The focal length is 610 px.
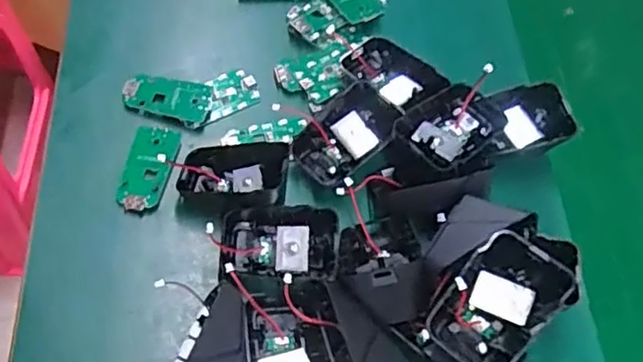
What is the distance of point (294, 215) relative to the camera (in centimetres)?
37.3

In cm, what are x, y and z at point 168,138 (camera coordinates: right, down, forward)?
(-10.6, -3.0, 41.1)

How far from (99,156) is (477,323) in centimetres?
25.0

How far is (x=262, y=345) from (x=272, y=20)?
25.3cm

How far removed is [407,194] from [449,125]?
0.204ft

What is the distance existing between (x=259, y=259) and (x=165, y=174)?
0.086 metres

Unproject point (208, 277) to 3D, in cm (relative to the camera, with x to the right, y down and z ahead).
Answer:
(-7.1, 6.0, 37.3)

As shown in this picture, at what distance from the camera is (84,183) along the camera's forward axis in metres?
0.380

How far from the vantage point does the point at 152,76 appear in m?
0.431

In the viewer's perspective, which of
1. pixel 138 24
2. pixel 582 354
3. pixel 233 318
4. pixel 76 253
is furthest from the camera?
pixel 138 24

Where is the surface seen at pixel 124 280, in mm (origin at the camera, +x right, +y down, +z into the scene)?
(-123, 63, 366)

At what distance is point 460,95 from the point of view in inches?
16.66

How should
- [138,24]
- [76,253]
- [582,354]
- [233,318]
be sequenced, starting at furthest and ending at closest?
[138,24] > [582,354] > [76,253] > [233,318]

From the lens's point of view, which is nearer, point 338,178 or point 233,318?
point 233,318

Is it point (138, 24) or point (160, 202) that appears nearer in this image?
point (160, 202)

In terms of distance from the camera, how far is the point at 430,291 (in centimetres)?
35.1

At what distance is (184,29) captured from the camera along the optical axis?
465mm

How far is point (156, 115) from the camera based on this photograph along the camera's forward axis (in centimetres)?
41.7

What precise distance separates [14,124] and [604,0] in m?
1.526

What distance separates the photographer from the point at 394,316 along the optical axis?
35.7cm

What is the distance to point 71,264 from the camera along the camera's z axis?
1.187ft

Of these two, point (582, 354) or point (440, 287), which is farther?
point (582, 354)

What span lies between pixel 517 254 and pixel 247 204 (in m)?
0.148
